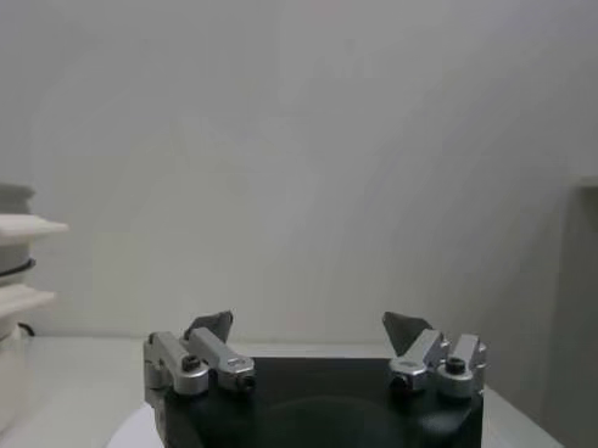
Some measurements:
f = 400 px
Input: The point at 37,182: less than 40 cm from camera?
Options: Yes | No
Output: No
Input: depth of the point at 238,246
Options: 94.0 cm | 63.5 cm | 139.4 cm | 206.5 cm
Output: 63.5 cm
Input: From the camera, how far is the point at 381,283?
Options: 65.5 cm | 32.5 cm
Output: 65.5 cm
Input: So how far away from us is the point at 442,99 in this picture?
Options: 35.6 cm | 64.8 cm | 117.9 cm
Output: 64.8 cm
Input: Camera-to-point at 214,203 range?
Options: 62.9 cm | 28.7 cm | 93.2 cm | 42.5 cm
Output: 62.9 cm
